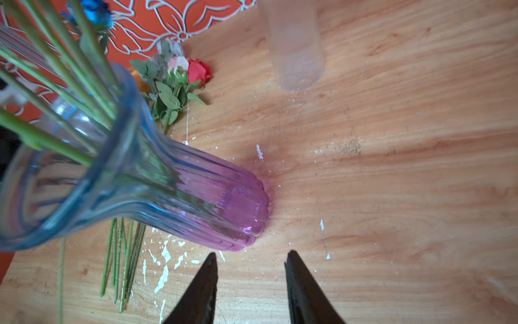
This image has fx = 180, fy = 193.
Which half of the photo should I crop off to remove the vase near (150, 180), right or left? Left
Using the usual image convention with the origin at the top-left corner, which has a greater row index: the green flower stem near (110, 238) or the vase near (150, 180)? The green flower stem
Under the rule 'ignore the vase near (150, 180) unless it is the nearer of it and the green flower stem near (110, 238) to the lens', is the vase near (150, 180) ignored? No
